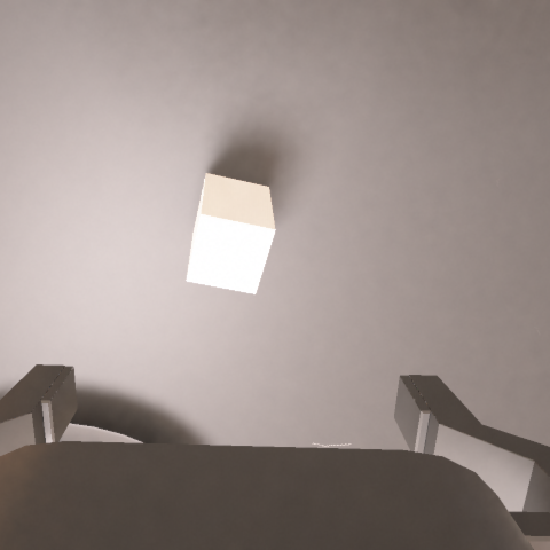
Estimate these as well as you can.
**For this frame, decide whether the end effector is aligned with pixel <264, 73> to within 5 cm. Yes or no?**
no

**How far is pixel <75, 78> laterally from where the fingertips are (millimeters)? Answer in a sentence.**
The sideways correction needed to align the end effector with pixel <75, 78> is 67 mm to the left.

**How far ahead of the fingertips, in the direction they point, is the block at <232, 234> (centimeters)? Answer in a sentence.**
Projected onto the approach axis, the distance from the fingertips to the block at <232, 234> comes to 7 cm.

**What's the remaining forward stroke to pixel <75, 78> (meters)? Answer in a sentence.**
For the fingertips to be even with pixel <75, 78>, the arm must advance 0.10 m.

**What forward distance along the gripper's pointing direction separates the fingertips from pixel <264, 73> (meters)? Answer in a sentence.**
Only counting the approach direction, pixel <264, 73> is forward of the fingertip plane by 0.10 m.

